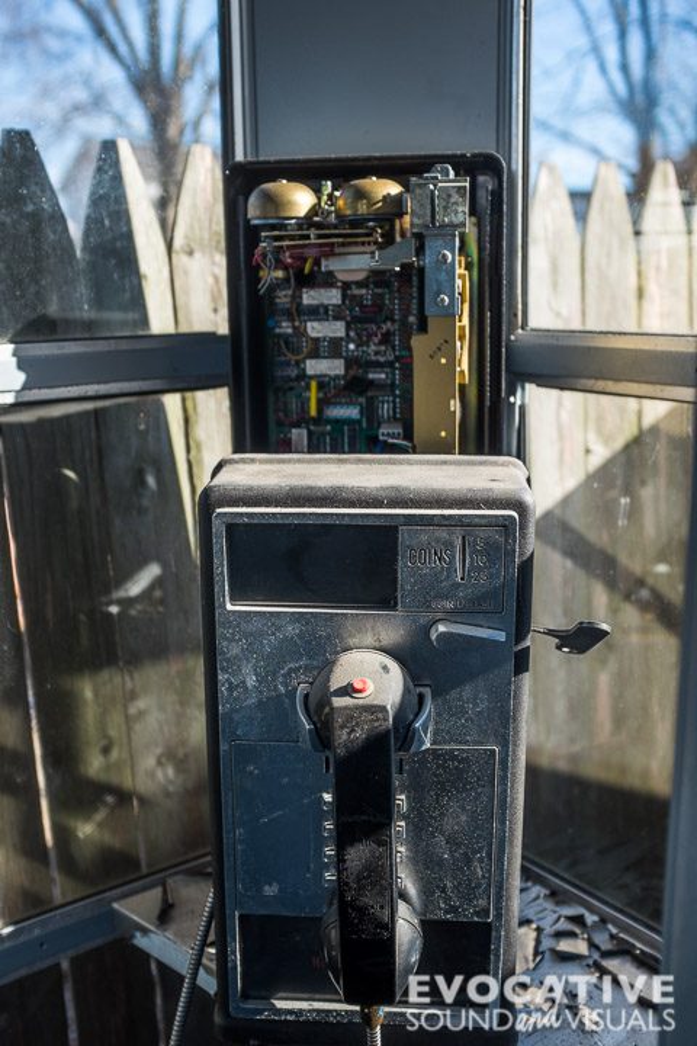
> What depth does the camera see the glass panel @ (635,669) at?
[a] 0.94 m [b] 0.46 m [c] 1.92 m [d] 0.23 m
[c] 1.92 m
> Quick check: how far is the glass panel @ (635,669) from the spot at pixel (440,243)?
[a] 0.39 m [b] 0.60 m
[b] 0.60 m
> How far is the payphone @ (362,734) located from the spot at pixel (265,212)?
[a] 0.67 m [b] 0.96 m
[a] 0.67 m
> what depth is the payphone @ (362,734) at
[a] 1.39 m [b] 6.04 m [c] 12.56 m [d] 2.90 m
[a] 1.39 m
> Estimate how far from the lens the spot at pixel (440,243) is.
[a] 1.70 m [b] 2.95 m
[a] 1.70 m
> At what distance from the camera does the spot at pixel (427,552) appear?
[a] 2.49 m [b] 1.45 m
[b] 1.45 m
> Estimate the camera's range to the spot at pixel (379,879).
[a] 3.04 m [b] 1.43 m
[b] 1.43 m
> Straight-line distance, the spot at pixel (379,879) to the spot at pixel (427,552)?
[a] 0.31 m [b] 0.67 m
[a] 0.31 m
